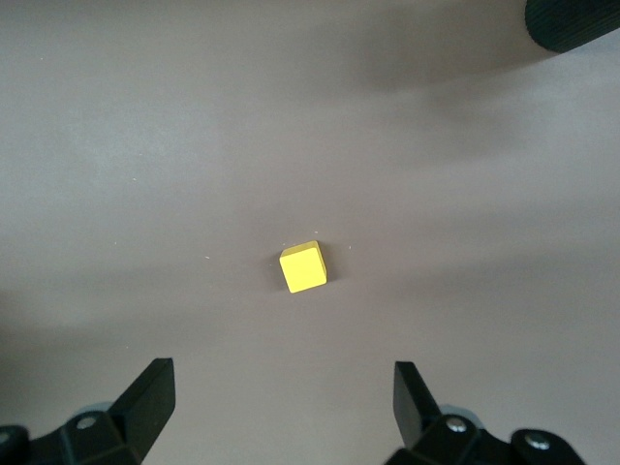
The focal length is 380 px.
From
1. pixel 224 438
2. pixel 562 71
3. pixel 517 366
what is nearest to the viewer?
pixel 562 71

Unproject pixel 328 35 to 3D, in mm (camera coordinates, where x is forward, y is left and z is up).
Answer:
(469, -21, 250)

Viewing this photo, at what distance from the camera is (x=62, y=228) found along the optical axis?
524 mm

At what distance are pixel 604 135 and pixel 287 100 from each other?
414 millimetres

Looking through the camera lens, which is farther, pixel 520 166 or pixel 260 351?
pixel 260 351

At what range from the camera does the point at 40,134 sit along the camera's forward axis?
0.50m

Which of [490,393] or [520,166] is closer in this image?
[520,166]

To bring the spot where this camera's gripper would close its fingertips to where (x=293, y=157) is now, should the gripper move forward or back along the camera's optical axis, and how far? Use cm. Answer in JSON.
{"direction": "forward", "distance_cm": 33.5}

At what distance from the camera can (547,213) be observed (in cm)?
50.3

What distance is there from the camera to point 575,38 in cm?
41.5

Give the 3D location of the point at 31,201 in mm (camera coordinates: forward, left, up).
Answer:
(518, 392, 45)

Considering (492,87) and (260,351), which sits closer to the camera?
(492,87)

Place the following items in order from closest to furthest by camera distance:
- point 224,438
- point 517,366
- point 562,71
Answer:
1. point 562,71
2. point 517,366
3. point 224,438

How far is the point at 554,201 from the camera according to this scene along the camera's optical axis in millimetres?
500

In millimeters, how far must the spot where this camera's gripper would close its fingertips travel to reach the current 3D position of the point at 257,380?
432

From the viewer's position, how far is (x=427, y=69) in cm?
47.4

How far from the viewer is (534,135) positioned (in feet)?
1.59

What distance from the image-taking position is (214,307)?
1.771 feet

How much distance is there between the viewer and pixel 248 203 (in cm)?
51.1

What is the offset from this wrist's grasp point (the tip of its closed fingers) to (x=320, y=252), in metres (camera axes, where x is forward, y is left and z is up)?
(0.334, -0.021, 0.035)

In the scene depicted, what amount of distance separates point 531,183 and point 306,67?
0.33m

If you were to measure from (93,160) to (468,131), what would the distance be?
502mm

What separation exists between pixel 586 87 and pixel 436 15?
0.21m

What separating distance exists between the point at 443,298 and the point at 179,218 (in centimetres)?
38.5

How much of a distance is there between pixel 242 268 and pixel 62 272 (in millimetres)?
263

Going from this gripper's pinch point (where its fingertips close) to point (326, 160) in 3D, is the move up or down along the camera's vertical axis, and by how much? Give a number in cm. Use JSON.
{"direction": "up", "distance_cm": 15.8}

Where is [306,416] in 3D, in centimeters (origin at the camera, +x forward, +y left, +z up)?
(56.8, 0.9, -27.7)
